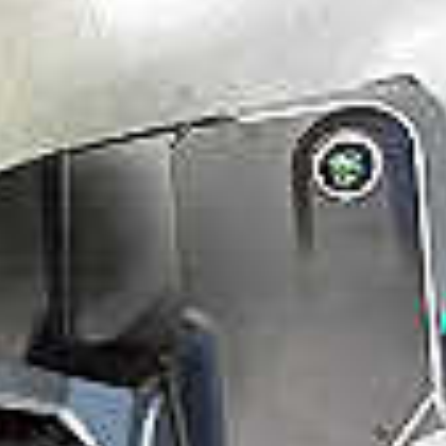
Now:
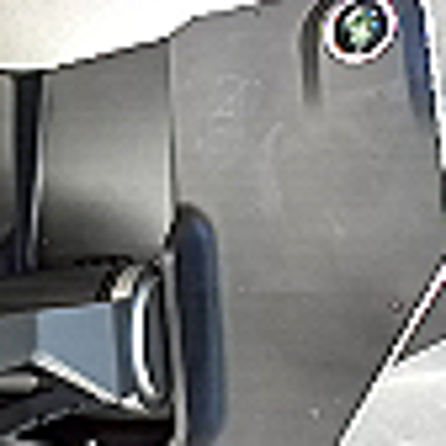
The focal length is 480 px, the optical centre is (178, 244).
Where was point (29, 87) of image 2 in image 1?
[50, 177]
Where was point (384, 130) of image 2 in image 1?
[372, 269]
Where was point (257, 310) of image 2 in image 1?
[257, 421]
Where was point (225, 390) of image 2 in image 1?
out of view
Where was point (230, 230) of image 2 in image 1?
[232, 348]
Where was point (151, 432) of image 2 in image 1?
out of view
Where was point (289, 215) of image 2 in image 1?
[283, 339]
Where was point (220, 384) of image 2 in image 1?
out of view
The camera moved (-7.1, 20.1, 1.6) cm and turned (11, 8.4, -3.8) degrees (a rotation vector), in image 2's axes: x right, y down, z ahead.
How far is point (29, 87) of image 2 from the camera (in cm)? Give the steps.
In image 1: (50, 177)
Lens distortion: small
Without the rotation = (50, 177) rotated by (-11, -8.4, 3.8) degrees = (-25, 258)
Disparity in y = 258 - 87 = 171 px
Pixels from centre = 258 - 244 = 14 px
Depth = (focal length · move down - pixels from centre · move ahead) / disparity = (480 · 20.1 - 14 · 1.6) / 171 = (9648 - 22.4) / 171 = 9625.6 / 171 = 56.3 cm
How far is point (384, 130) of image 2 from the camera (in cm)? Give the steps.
In image 1: (372, 269)
Lens distortion: small
Without the rotation = (372, 269) rotated by (-11, -8.4, 3.8) degrees = (294, 371)
Disparity in y = 371 - 130 = 241 px
Pixels from centre = 371 - 244 = 127 px
Depth = (focal length · move down - pixels from centre · move ahead) / disparity = (480 · 20.1 - 127 · 1.6) / 241 = (9648 - 203.2) / 241 = 9444.8 / 241 = 39.2 cm
